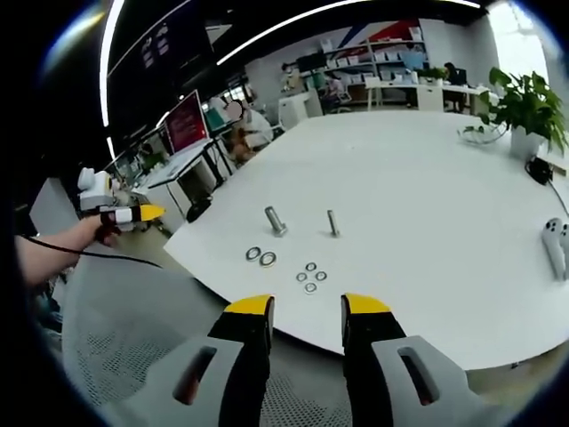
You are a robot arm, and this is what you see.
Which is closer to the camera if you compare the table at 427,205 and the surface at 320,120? The table at 427,205
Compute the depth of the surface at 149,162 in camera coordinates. Approximately 238.4 centimetres
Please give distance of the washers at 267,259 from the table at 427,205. Approximately 34.6 centimetres
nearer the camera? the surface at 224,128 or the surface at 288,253 The surface at 288,253
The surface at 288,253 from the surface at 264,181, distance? Approximately 34.6 centimetres
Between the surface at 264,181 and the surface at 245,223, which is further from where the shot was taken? The surface at 264,181
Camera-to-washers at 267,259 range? Approximately 35.7 centimetres
